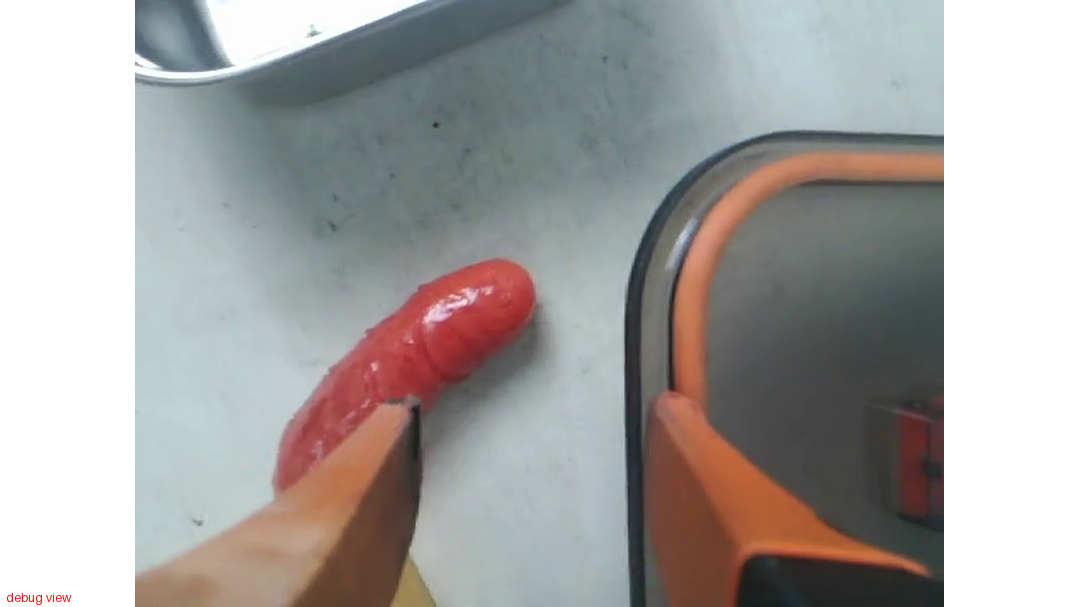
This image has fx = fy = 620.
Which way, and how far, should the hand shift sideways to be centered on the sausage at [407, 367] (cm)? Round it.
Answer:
Left: 3 centimeters
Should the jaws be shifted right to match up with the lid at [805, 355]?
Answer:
Yes
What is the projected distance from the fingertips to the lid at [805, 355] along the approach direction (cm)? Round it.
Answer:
Approximately 6 centimeters
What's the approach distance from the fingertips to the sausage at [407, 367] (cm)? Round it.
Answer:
Approximately 5 centimeters
